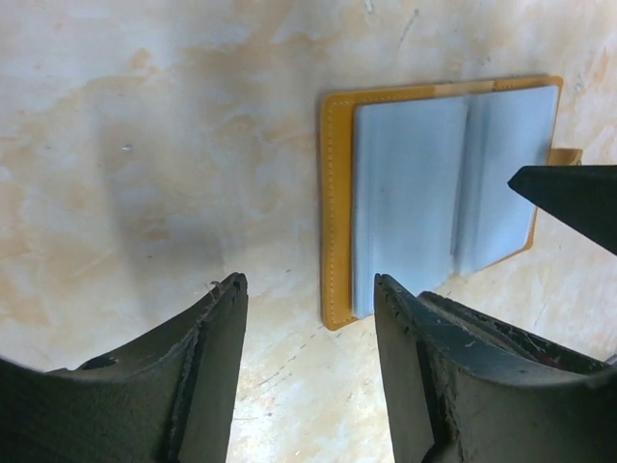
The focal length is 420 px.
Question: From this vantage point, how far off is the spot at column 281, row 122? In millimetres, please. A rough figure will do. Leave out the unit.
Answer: 151

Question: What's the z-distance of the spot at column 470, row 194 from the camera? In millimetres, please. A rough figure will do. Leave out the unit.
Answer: 208

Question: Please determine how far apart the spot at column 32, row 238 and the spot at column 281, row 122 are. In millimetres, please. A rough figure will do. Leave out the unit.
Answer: 88

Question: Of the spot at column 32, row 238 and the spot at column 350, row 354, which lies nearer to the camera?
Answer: spot at column 32, row 238

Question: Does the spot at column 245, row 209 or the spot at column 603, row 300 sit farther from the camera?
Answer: spot at column 603, row 300

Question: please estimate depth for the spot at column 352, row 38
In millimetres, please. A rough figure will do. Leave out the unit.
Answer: 156

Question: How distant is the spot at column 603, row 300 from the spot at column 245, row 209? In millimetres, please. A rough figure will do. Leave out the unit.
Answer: 372

